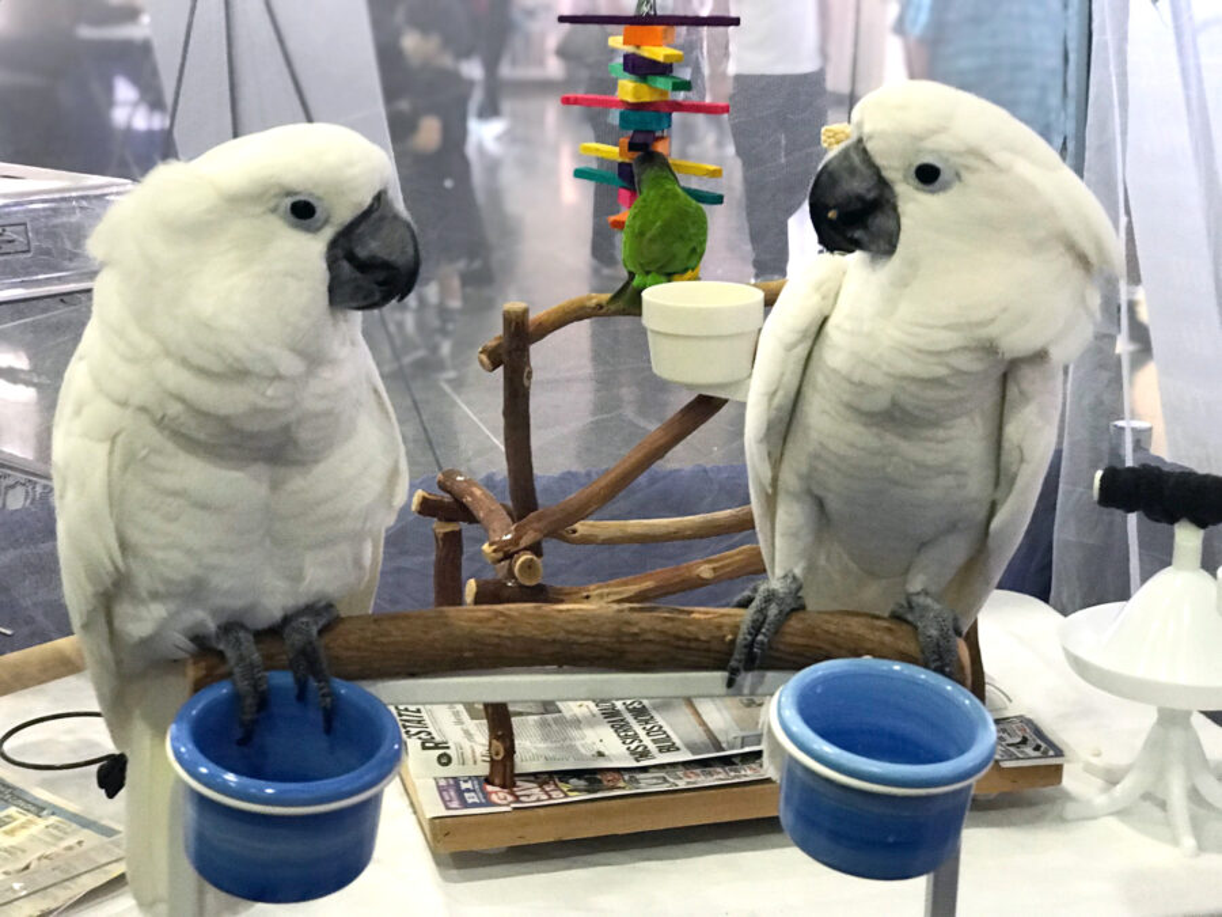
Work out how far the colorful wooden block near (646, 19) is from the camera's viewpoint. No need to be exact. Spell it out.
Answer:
sixty-eight inches
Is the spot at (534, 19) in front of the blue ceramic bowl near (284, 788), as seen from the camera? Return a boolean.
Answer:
false
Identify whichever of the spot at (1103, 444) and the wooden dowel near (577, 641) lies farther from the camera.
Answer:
the spot at (1103, 444)
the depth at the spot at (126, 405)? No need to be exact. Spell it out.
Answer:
forty-three inches
